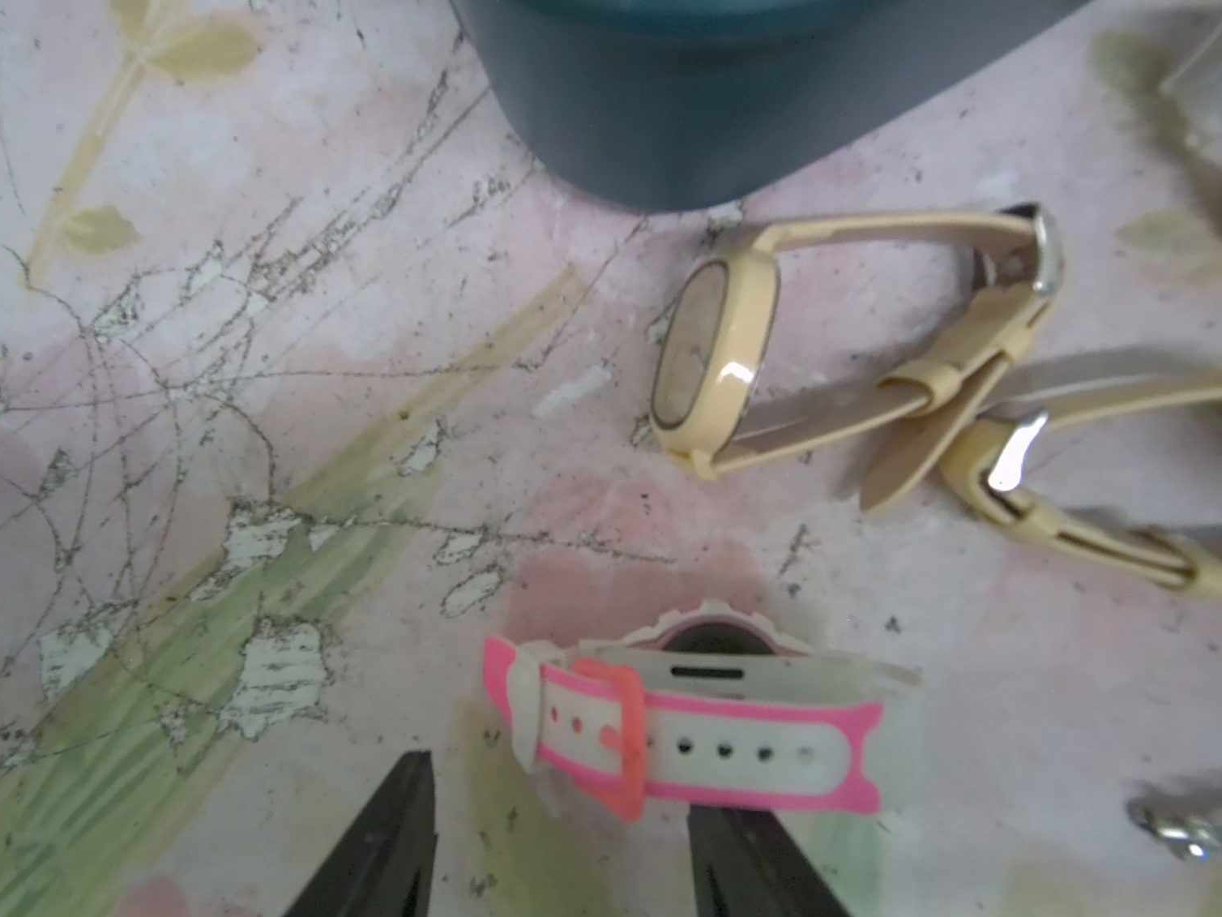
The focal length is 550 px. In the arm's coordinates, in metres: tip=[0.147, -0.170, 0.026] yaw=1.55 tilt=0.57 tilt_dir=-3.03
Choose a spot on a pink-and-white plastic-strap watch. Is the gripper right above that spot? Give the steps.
Pink-and-white plastic-strap watch: pixel (690, 727)
Where the gripper would land: (572, 739)
Offset right in the image: about 0.019 m
Offset up in the image: about 0.016 m
Image right, in the arm's axes = (cos(yaw), sin(yaw)) = (cos(1.55), sin(1.55)) = (0.021, 1.000)
Image up, in the arm's axes = (-sin(yaw), cos(yaw)) = (-1.000, 0.021)
Move = offset right * image right + offset up * image up = 0.019 * (0.021, 1.000) + 0.016 * (-1.000, 0.021) = (-0.016, 0.019) m
New position = tip + move = (0.147, -0.170) + (-0.016, 0.019) = (0.131, -0.151) m
Length of the move = sqrt((-0.016)^2 + 0.019^2) = 0.025 m
Lined up (within 0.02 m)? 0.025 >= 0.02, so no
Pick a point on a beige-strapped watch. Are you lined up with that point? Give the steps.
Beige-strapped watch: pixel (928, 396)
Where the gripper would land: (572, 739)
Offset right in the image: about 0.066 m
Offset up in the image: about 0.063 m
Image right, in the arm's axes = (cos(yaw), sin(yaw)) = (cos(1.55), sin(1.55)) = (0.021, 1.000)
Image up, in the arm's axes = (-sin(yaw), cos(yaw)) = (-1.000, 0.021)
Move = offset right * image right + offset up * image up = 0.066 * (0.021, 1.000) + 0.063 * (-1.000, 0.021) = (-0.062, 0.067) m
New position = tip + move = (0.147, -0.170) + (-0.062, 0.067) = (0.085, -0.103) m
Length of the move = sqrt((-0.062)^2 + 0.067^2) = 0.091 m
Lined up (within 0.02 m)? 0.091 >= 0.02, so no
